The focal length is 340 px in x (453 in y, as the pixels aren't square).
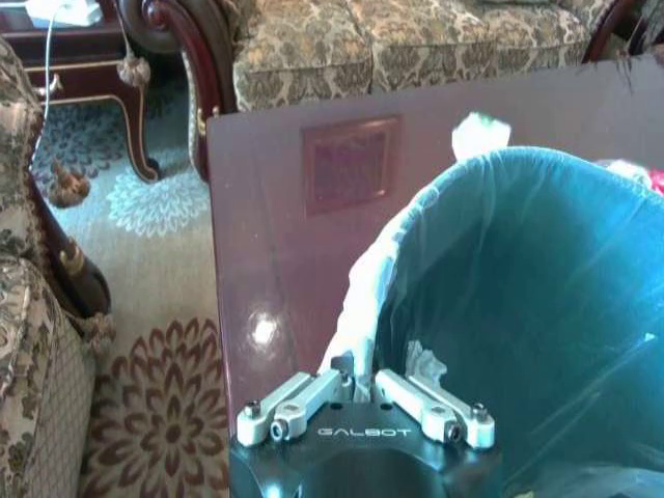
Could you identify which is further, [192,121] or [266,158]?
[192,121]

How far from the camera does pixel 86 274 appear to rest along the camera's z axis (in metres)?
0.957

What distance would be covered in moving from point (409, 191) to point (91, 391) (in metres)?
0.952

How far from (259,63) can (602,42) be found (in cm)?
160.1

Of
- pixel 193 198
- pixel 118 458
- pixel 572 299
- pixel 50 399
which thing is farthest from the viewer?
pixel 193 198

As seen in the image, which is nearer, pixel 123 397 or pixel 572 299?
pixel 572 299

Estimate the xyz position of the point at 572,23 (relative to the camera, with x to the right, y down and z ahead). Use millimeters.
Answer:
(1080, -782, 1527)

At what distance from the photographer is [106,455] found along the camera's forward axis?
2.941 ft

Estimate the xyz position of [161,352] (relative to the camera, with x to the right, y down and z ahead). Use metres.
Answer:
(-0.553, 0.239, 1.057)

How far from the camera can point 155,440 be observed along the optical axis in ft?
3.031

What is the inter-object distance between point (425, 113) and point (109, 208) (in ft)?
4.154

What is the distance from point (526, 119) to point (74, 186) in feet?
4.108

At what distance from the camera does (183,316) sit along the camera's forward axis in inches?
44.31

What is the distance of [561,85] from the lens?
1056 millimetres

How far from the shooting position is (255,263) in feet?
1.996

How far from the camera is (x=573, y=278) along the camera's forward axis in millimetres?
233

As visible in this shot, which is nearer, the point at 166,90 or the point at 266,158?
the point at 266,158

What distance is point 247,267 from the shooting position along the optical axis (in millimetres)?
604

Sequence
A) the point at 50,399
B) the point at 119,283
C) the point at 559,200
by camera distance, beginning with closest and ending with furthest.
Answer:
the point at 559,200 → the point at 50,399 → the point at 119,283

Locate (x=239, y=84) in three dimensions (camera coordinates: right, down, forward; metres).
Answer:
(-0.352, -0.453, 1.214)

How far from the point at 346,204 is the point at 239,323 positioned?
0.946 feet

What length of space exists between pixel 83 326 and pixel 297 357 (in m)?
0.737

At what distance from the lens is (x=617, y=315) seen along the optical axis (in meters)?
0.225
